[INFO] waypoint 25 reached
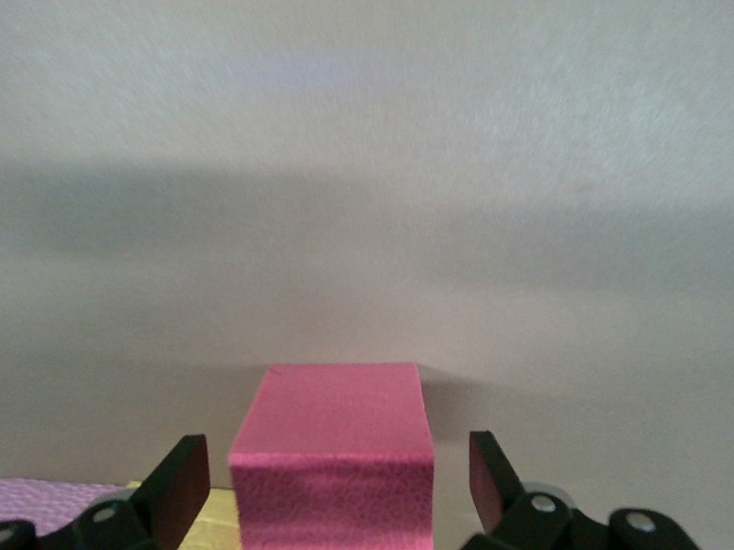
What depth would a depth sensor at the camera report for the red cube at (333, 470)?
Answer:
4.7 in
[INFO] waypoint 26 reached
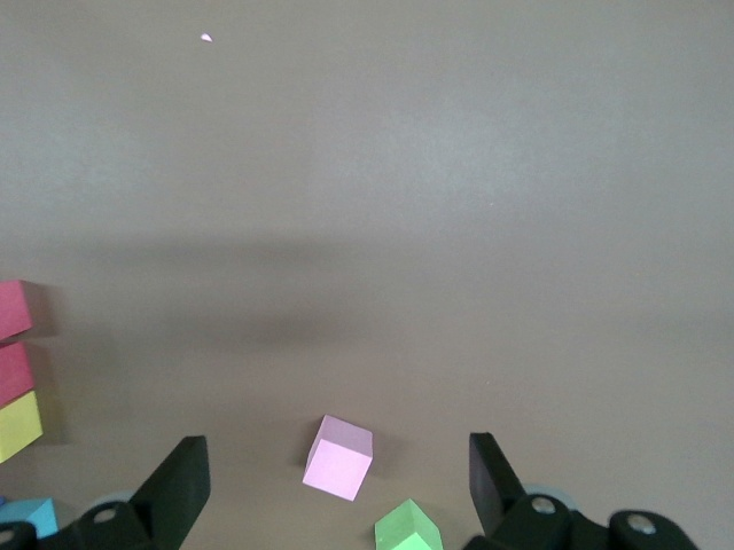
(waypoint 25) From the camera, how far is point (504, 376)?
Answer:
7.0 in
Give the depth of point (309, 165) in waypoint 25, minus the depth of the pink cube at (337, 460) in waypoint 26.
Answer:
-13.2 in
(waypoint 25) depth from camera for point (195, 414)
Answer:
7.3 in
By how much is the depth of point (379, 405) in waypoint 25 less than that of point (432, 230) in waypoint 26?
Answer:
14.1 in
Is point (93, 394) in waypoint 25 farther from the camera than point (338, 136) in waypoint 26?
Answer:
no
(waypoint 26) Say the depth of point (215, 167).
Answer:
19.4 in
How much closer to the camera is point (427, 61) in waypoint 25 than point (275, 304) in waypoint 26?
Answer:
14.6 in
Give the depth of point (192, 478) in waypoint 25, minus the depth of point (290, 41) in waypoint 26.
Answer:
-13.1 in
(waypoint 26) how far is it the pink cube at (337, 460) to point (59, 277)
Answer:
15.3 in
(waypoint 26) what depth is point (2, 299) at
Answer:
19.3 in
